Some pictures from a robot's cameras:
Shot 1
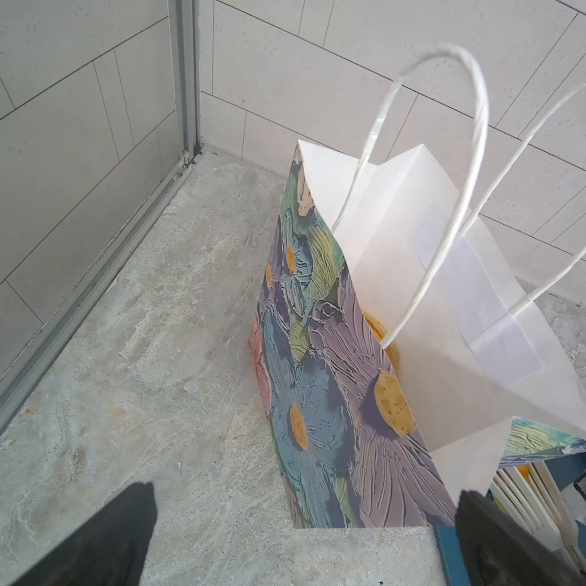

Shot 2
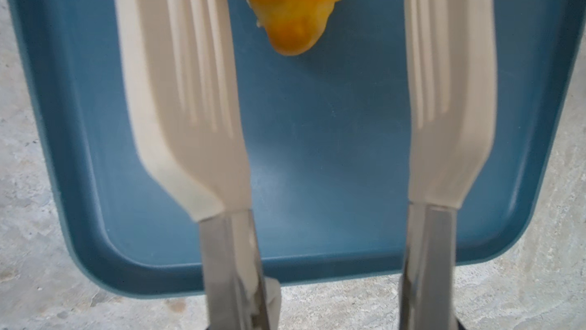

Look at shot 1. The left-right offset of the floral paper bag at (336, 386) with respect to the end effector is 19 mm right.
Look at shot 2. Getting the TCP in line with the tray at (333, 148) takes 4 mm right and 12 mm up.
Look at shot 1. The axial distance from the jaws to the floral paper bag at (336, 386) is 97 mm.
